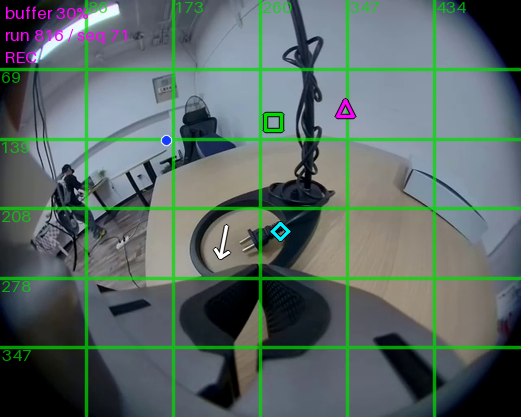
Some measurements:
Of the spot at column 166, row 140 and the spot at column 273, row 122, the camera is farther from the spot at column 166, row 140.
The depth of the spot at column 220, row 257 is 14.4 cm.
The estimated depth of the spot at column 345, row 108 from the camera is 53.7 cm.
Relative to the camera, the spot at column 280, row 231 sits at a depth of 14.9 cm.
